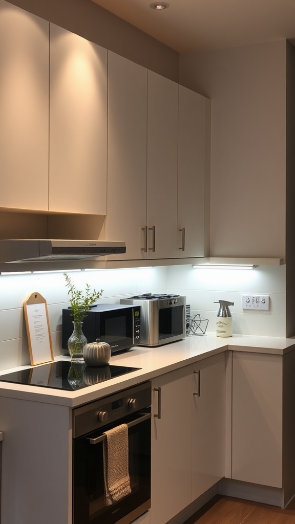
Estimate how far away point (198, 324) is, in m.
3.81
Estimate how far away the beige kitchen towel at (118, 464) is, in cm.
229.7
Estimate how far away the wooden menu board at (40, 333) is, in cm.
274.6
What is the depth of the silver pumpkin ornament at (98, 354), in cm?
259.8
